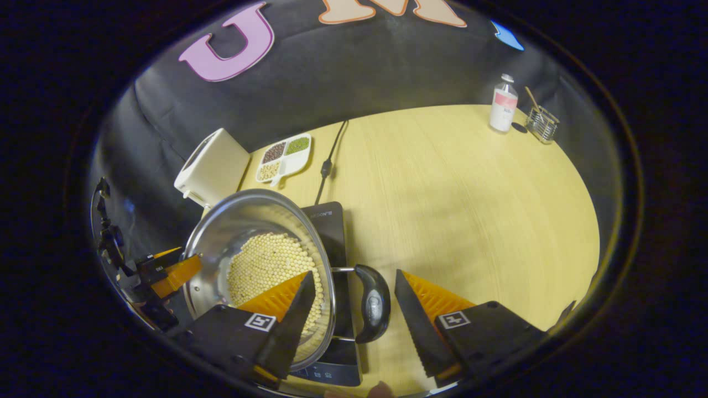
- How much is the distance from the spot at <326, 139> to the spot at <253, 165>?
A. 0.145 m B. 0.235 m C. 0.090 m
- B. 0.235 m
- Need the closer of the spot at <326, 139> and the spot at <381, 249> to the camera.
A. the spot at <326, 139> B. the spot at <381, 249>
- B. the spot at <381, 249>
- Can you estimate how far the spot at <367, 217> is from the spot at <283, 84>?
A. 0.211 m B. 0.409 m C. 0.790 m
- B. 0.409 m
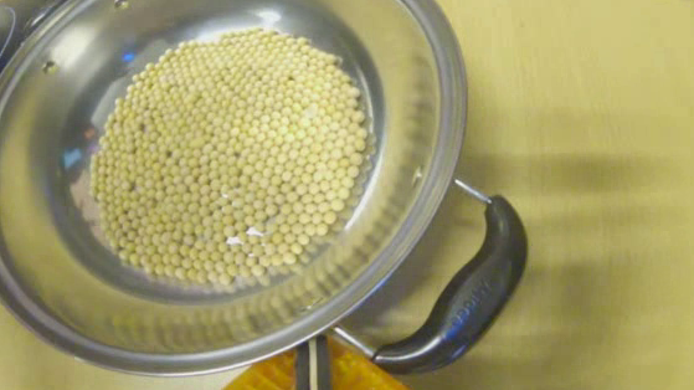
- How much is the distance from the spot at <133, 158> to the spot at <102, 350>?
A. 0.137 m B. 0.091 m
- A. 0.137 m
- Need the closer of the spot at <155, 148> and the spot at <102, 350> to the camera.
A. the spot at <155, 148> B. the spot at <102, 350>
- B. the spot at <102, 350>
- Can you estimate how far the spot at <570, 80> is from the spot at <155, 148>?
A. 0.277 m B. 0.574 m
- A. 0.277 m
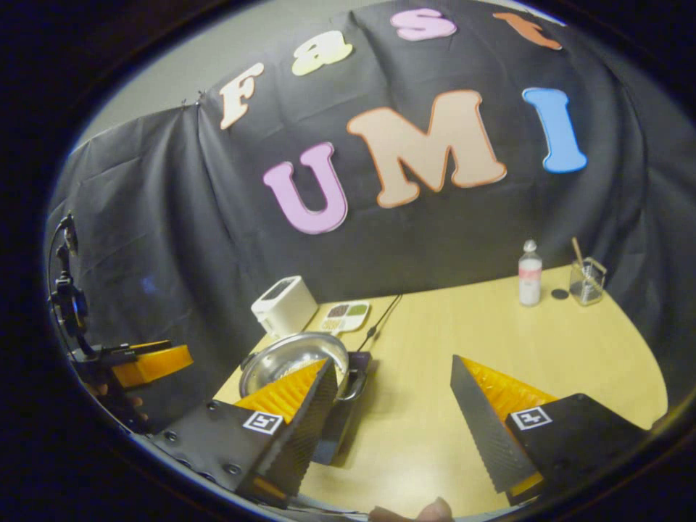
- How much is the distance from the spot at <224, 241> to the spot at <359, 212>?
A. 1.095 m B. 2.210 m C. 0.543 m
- C. 0.543 m
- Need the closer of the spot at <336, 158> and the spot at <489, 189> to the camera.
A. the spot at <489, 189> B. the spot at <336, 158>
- A. the spot at <489, 189>
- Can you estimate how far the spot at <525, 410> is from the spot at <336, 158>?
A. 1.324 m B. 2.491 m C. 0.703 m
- C. 0.703 m
